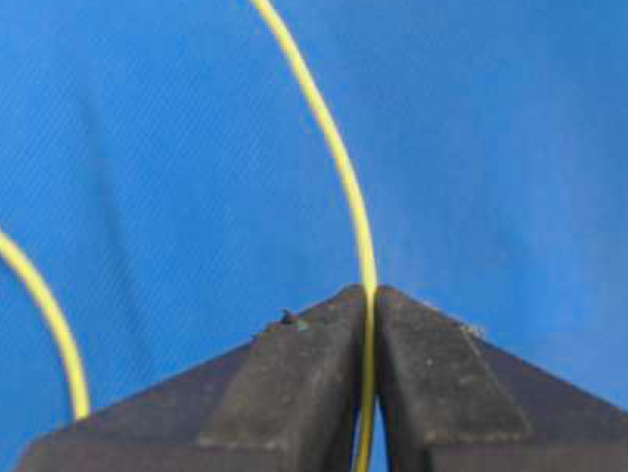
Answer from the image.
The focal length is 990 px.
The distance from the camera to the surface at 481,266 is 24.6 cm.
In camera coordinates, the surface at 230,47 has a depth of 24.6 cm.
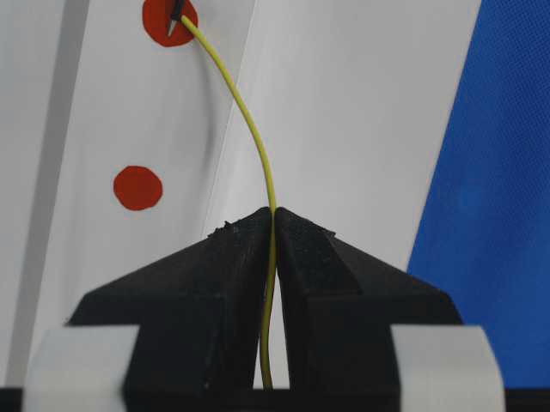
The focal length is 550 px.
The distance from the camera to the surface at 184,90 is 18.9 cm.
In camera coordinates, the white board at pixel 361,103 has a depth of 22.4 cm.
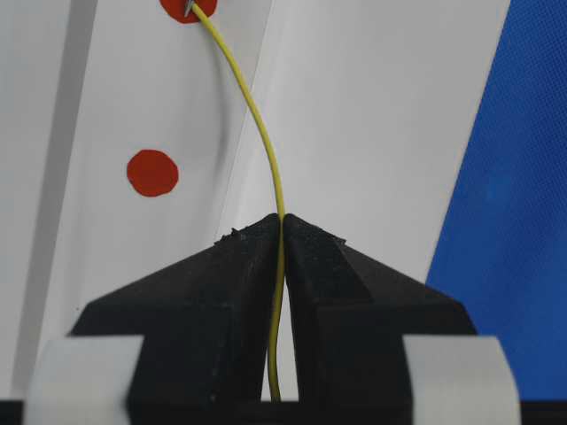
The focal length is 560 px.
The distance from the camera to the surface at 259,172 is 22.2 cm.
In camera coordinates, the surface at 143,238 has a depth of 19.7 cm.
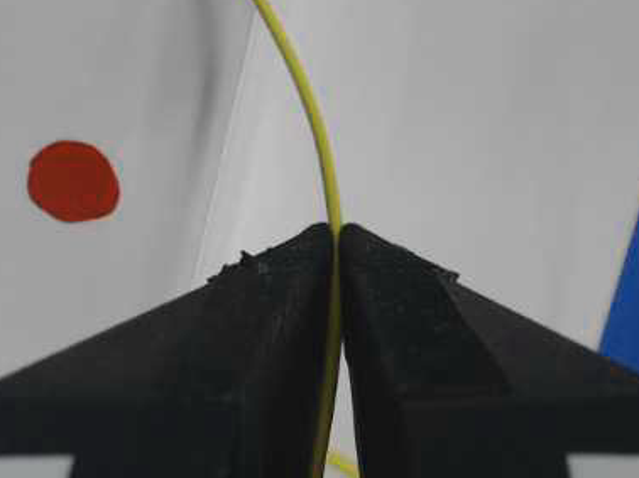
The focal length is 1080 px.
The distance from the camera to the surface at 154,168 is 20.1 cm.
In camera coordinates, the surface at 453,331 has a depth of 10.2 cm.
